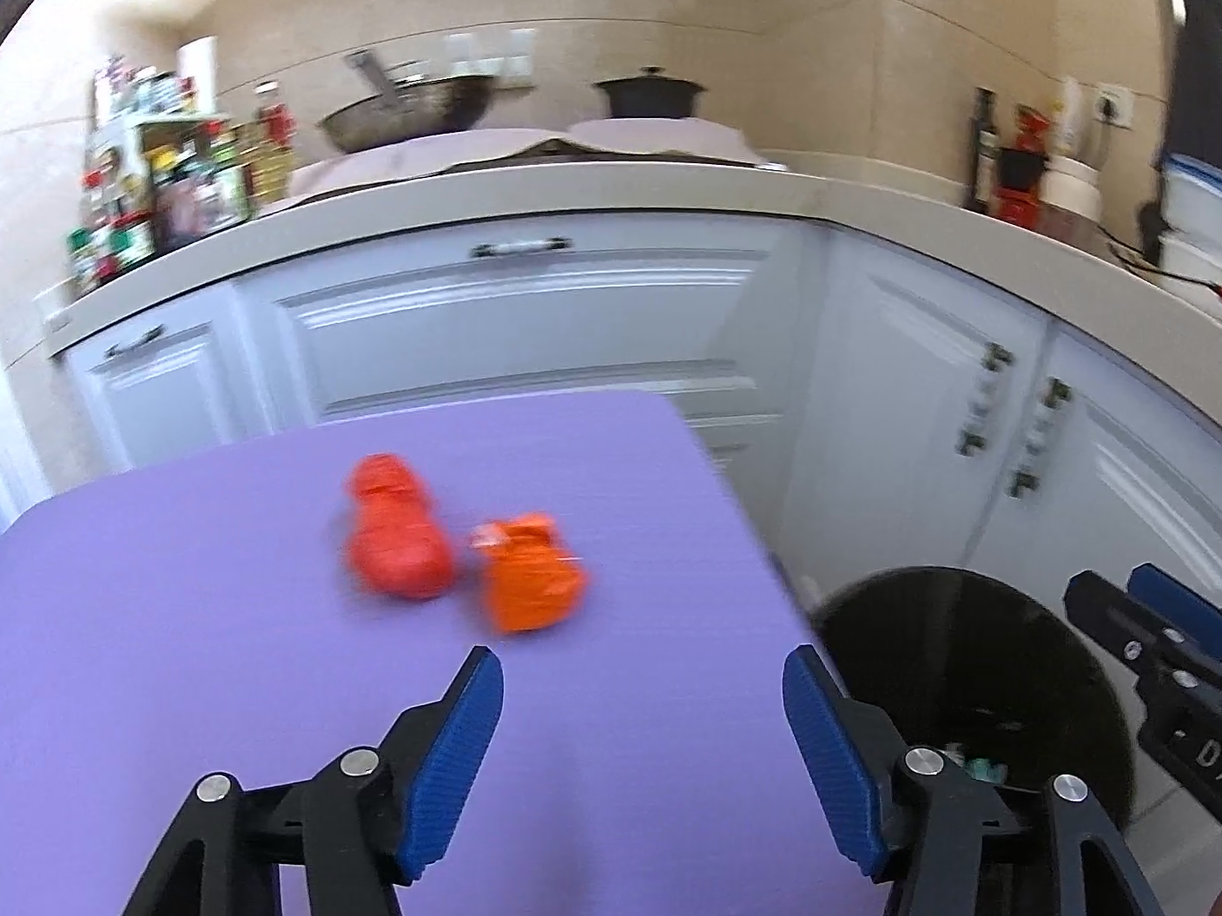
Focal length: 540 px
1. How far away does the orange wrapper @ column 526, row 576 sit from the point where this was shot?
The orange wrapper @ column 526, row 576 appears at a camera distance of 20.9 cm.
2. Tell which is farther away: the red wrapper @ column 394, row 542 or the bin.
Checking the red wrapper @ column 394, row 542 against the bin, the farther from the camera turns out to be the bin.
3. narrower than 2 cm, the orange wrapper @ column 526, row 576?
no
